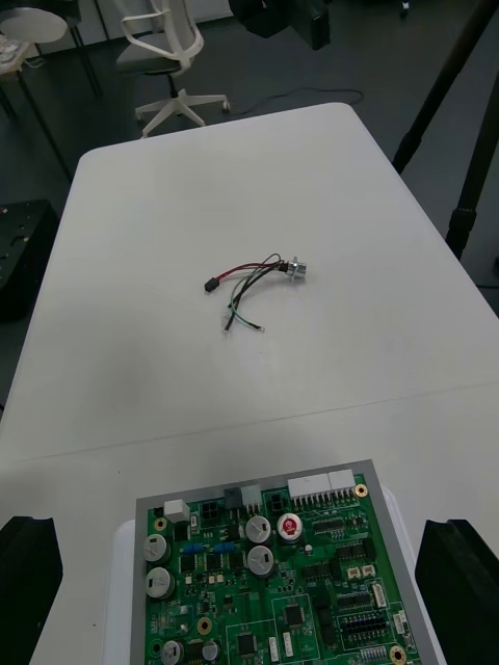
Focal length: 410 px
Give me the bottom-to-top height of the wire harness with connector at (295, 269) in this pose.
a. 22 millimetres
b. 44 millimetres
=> a
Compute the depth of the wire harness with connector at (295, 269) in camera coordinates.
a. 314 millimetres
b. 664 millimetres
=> b
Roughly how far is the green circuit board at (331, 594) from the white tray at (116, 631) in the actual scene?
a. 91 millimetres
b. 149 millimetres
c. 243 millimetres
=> c
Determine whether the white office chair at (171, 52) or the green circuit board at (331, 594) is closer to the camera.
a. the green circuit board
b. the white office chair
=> a
